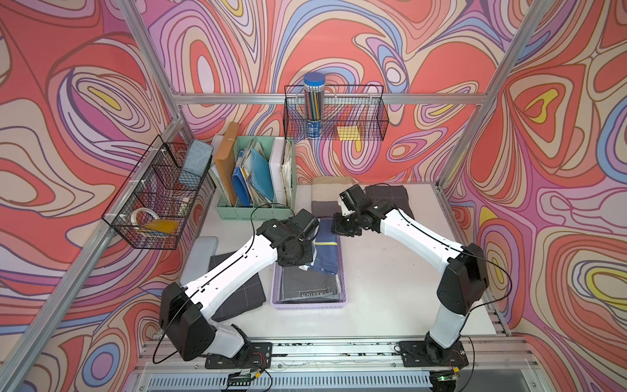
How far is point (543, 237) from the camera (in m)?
0.700
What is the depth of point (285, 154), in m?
0.970
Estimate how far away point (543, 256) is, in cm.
69.9
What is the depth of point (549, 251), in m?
0.687
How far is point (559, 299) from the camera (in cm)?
66.1
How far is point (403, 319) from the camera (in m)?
0.839
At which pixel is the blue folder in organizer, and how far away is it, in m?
(239, 181), 0.970 m
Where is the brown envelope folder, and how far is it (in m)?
(226, 157), 0.846 m
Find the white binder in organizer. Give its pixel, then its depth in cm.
(275, 163), 93.2 cm
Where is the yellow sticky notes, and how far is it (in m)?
(352, 133), 0.929 m
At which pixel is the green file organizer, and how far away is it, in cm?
(264, 168), 95.4 cm
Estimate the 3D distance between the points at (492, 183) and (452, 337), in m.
0.612
